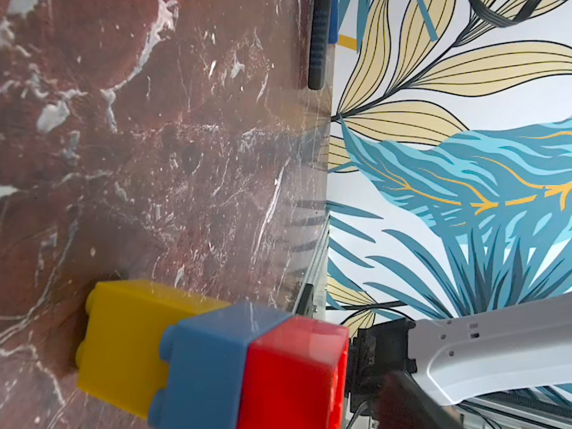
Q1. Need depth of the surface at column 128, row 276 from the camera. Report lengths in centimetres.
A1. 15.9 centimetres

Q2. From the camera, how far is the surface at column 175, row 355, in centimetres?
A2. 10.6 centimetres

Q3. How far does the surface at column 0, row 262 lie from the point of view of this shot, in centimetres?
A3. 9.5 centimetres

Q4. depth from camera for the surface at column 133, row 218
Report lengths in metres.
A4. 0.156 metres

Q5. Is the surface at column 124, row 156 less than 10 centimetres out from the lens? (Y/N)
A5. N

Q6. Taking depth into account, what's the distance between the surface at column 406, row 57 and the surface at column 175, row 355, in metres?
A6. 0.679 metres

